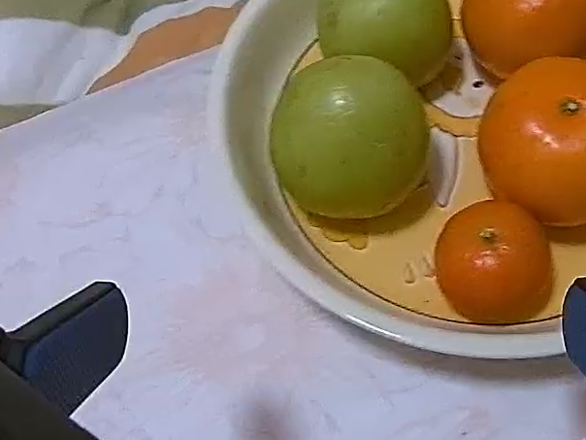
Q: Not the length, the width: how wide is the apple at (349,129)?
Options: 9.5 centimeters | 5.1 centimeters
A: 5.1 centimeters
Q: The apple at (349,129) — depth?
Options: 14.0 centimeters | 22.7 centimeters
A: 22.7 centimeters
